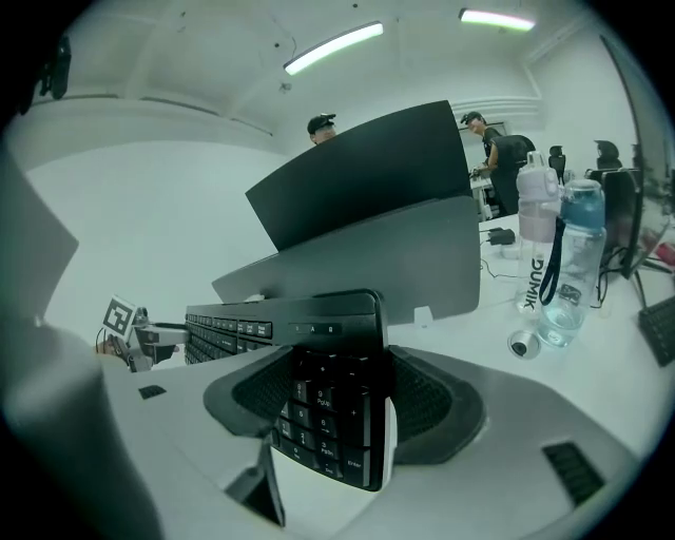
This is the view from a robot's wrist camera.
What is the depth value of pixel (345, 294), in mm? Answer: Pixel (345, 294) sits about 99 millimetres away.
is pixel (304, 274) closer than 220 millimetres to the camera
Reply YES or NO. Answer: NO.
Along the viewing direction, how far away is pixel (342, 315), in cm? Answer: It's about 9.7 centimetres away.
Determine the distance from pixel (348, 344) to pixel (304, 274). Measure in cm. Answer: Around 27.3 centimetres, point to point.
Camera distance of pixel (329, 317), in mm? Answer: I'd say 100 millimetres.
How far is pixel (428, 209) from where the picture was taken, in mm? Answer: Around 217 millimetres.
